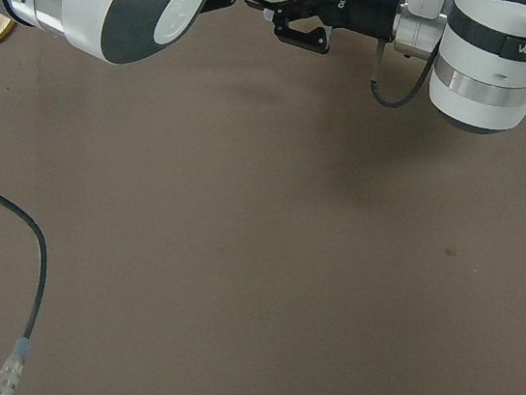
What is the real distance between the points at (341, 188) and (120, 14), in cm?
50.3
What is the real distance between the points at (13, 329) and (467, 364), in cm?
57.1
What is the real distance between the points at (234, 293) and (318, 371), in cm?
14.4
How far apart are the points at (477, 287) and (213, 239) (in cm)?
34.2
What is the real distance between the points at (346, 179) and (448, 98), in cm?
28.0
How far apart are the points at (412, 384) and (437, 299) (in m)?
0.108
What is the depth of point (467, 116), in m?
0.591
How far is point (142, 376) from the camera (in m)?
0.820
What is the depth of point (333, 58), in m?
0.857
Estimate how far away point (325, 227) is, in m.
0.841
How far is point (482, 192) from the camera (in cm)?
84.4
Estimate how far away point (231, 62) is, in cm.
85.7
